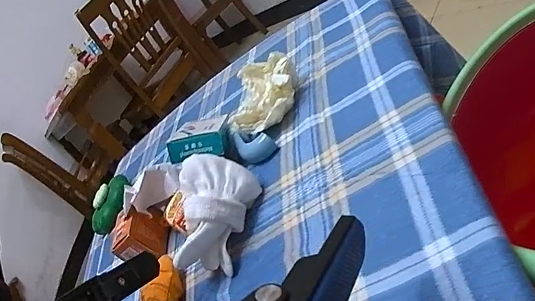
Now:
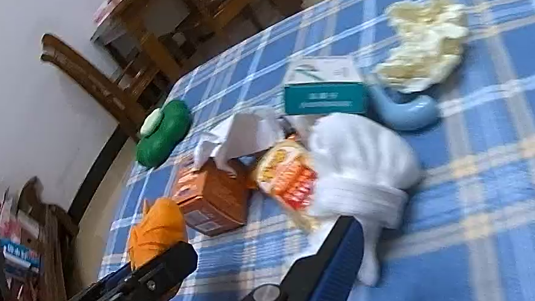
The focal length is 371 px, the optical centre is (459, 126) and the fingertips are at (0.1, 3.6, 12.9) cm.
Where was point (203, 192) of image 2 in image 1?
[131, 232]
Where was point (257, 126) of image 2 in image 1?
[164, 179]
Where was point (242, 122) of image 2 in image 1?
[152, 176]
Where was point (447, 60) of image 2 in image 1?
[278, 103]
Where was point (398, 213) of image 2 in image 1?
[243, 221]
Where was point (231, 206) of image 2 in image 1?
[153, 242]
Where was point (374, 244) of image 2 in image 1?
[225, 242]
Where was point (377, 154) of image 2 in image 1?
[221, 177]
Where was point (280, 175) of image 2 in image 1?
[178, 210]
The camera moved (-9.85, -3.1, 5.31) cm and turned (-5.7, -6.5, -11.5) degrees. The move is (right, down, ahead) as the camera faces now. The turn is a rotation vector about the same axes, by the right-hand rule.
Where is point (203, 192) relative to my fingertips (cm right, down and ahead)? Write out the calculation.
Match in image 1: (131, 232)
Lens distortion: noticeable, but triangulation still works here
Corrected for the turn = (131, 232) rotated by (5.7, 6.5, 11.5) degrees = (194, 130)
Parallax in y = 130 - 192 = -62 px
Pixels from centre = 130 - 126 = 4 px
Depth = (focal length · move down - pixels from centre · move ahead) / parallax = (371 · (-3.1) - 4 · 5.31) / (-62) = (-1150.1 - 21.24) / (-62) = -1171.34 / (-62) = 18.9 cm
Right of the camera ≈ -16.0 cm
Down from the camera ≈ 4.1 cm
Offset = (right, down, depth) - fingertips = (-16.0, 4.1, 18.9) - (0.1, 3.6, 12.9) = (-16.1, 0.5, 6.0) cm
Between the fingers? no
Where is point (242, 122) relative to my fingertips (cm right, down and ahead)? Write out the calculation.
Match in image 1: (152, 176)
Lens distortion: too large to triangulate
Depth ≈ 21.8 cm
Right of the camera ≈ -14.5 cm
Down from the camera ≈ -0.3 cm
Offset = (right, down, depth) - fingertips = (-14.5, -0.3, 21.8) - (0.1, 3.6, 12.9) = (-14.6, -3.9, 8.9) cm
Between the fingers? no
